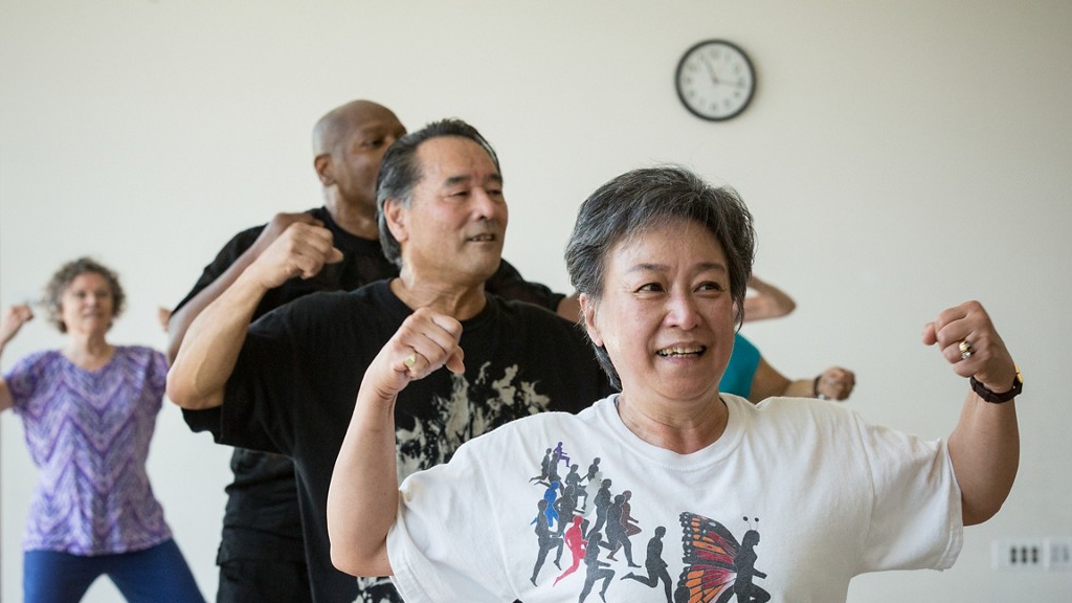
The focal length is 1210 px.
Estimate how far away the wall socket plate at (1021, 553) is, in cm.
553.9
